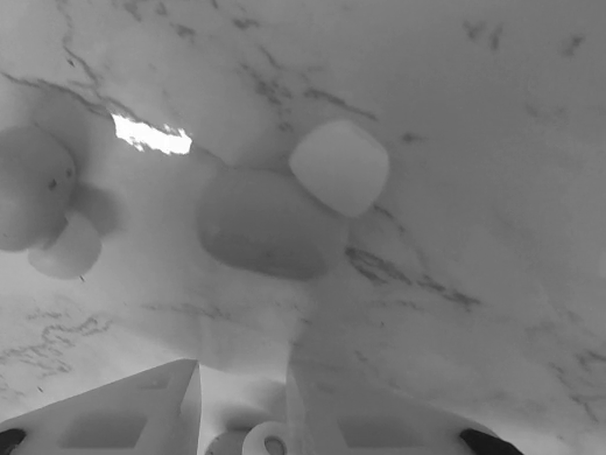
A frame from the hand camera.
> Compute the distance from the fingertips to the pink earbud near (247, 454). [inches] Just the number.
0.7
